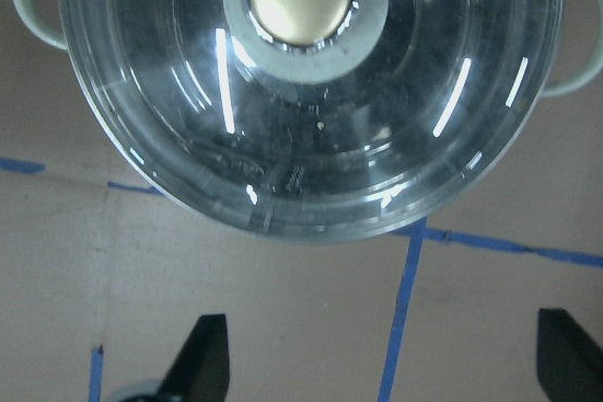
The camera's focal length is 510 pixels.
| jaw alignment to the lid near 313,54 | Left: 23 millimeters, up: 88 millimeters. |
| the lid near 313,54 depth along approach from the jaw tips | 48 millimeters. |
